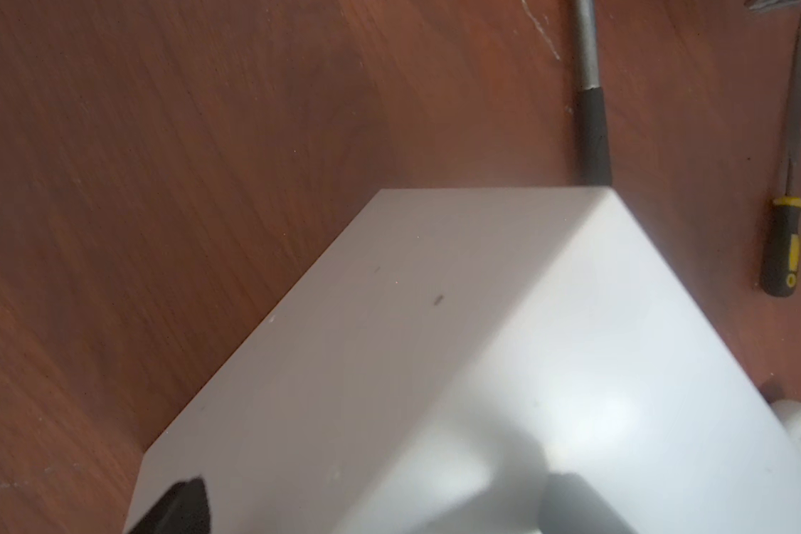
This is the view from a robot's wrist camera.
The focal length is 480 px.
From the fingertips, the distance to the yellow-handled screwdriver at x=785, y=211 comes to thirty-five centimetres.
